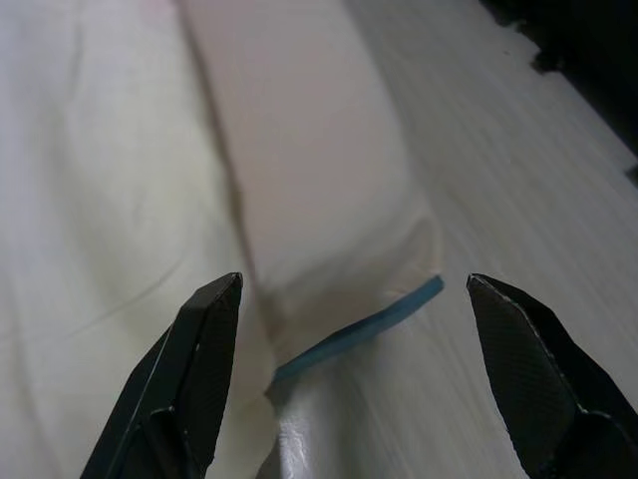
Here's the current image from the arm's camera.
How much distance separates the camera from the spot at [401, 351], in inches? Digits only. 20.1
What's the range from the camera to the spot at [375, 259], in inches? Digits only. 8.9
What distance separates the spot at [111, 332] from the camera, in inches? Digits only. 5.0
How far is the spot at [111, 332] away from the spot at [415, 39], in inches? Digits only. 35.0
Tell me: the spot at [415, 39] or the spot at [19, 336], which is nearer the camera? spot at [19, 336]
